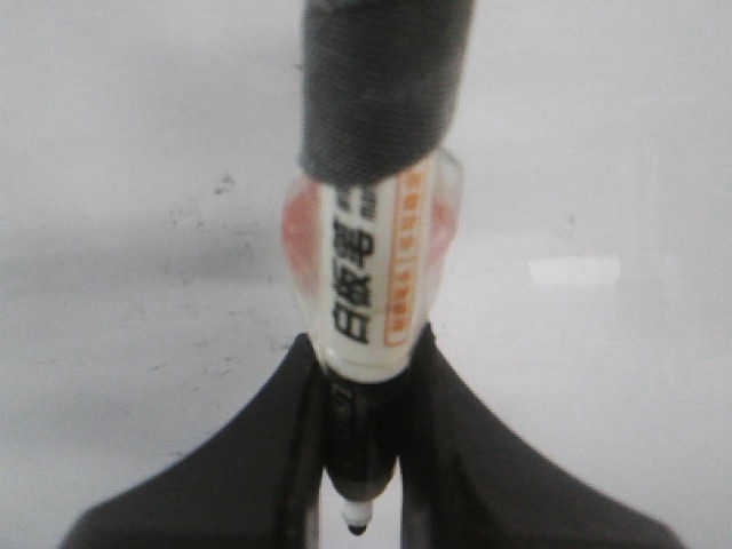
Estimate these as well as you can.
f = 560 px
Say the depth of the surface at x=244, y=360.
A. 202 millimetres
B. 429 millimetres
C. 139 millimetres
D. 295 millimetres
A
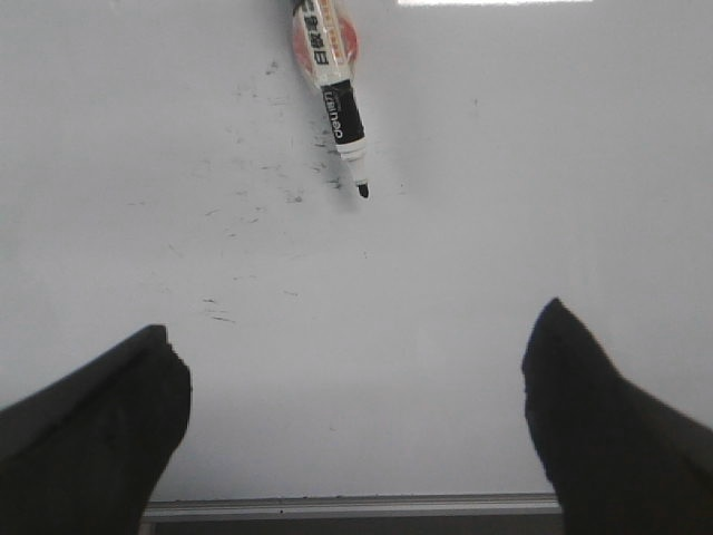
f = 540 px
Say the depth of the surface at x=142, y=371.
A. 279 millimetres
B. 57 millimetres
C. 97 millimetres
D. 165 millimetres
C
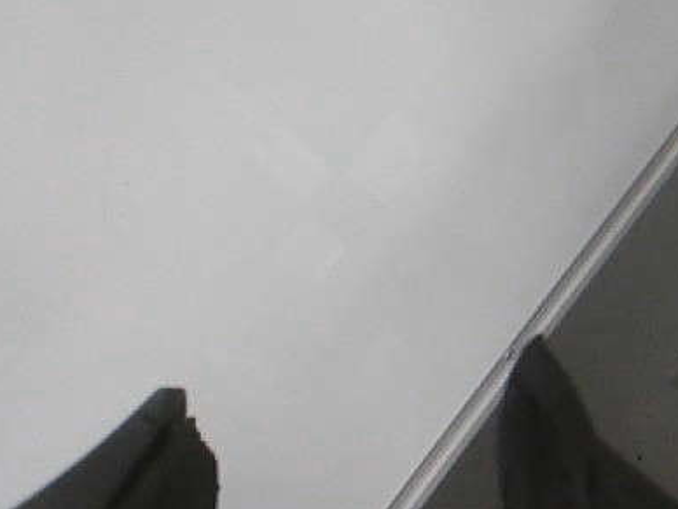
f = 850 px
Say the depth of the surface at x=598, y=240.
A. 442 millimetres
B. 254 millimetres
A
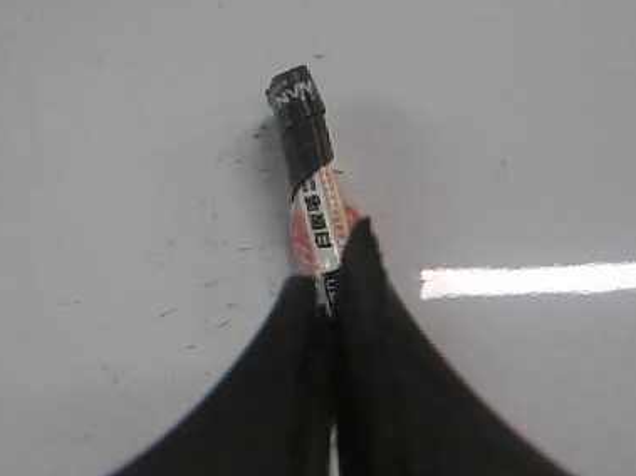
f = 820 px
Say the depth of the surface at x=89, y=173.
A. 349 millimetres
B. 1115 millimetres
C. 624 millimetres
A
